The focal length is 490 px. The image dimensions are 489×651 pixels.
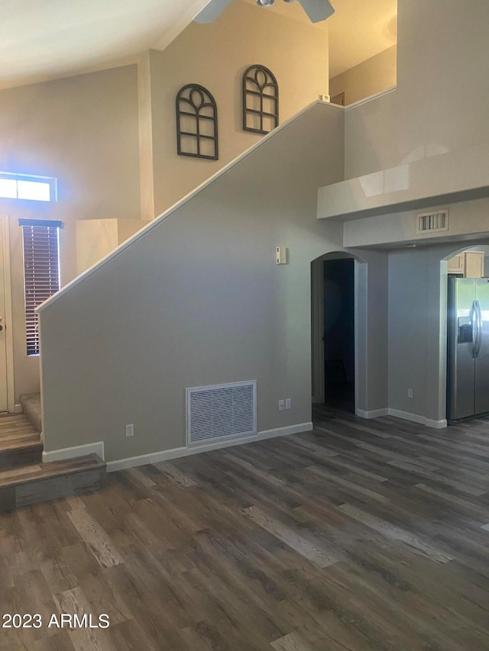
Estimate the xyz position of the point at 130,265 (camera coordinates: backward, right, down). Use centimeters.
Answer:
(-455, -106, -55)

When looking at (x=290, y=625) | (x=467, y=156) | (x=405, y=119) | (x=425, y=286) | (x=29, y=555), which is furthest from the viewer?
(x=425, y=286)

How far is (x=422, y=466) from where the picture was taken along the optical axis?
458 centimetres

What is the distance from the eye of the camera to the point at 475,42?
432 centimetres

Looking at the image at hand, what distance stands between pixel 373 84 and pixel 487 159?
16.8 ft

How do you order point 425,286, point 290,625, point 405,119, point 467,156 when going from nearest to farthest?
point 290,625 → point 467,156 → point 405,119 → point 425,286

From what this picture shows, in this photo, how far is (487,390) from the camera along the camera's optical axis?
6.24 meters

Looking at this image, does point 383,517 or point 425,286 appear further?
point 425,286

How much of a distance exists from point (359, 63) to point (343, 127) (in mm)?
3541

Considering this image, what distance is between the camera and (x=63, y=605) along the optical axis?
8.55 ft

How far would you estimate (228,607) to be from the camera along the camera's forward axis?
2574 mm

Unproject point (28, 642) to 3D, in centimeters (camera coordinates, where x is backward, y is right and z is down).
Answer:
(-233, -102, 151)

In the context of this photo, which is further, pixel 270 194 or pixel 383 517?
pixel 270 194

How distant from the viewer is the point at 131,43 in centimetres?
536

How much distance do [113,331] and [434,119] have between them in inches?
144

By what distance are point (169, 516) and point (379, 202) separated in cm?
348

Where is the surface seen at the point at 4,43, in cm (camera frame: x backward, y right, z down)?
(-412, -201, -236)

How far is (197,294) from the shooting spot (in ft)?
16.2

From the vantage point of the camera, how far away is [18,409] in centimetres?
546

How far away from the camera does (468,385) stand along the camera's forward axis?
6.00 m

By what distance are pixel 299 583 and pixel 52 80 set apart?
222 inches

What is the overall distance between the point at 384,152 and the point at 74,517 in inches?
181

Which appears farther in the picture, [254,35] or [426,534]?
[254,35]
